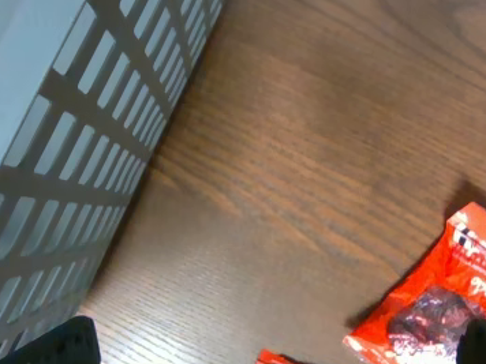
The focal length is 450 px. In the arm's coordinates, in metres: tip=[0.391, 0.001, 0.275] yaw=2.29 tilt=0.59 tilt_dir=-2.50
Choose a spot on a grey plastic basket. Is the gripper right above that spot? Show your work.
Grey plastic basket: at (27, 75)
Where the gripper would land: (257, 270)
Error right in the image ≈ -0.066 m
Error up in the image ≈ 0.066 m
Image right, in the arm's axes = (cos(yaw), sin(yaw)) = (cos(2.29), sin(2.29)) = (-0.659, 0.752)
Image up, in the arm's axes = (-sin(yaw), cos(yaw)) = (-0.752, -0.659)
Move = error right × image right + error up × image up = -0.066 × (-0.659, 0.752) + 0.066 × (-0.752, -0.659) = (-0.006, -0.093) m
Goal = tip + move = (0.391, 0.001) + (-0.006, -0.093) = (0.385, -0.092) m
Length of the move = √((-0.006)² + (-0.093)²) = 0.093 m
Lined up (within 0.02 m)? 0.093 ≥ 0.02, so no
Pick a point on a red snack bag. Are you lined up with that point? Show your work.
Red snack bag: at (485, 276)
Where the gripper would land: (257, 270)
Error right in the image ≈ 0.179 m
Error up in the image ≈ -0.002 m
Image right, in the arm's axes = (cos(yaw), sin(yaw)) = (cos(2.29), sin(2.29)) = (-0.659, 0.752)
Image up, in the arm's axes = (-sin(yaw), cos(yaw)) = (-0.752, -0.659)
Move = error right × image right + error up × image up = 0.179 × (-0.659, 0.752) + (-0.002) × (-0.752, -0.659) = (-0.116, 0.136) m
Goal = tip + move = (0.391, 0.001) + (-0.116, 0.136) = (0.275, 0.137) m
Length of the move = √((-0.116)² + 0.136²) = 0.179 m
Lined up (within 0.02 m)? 0.179 ≥ 0.02, so no
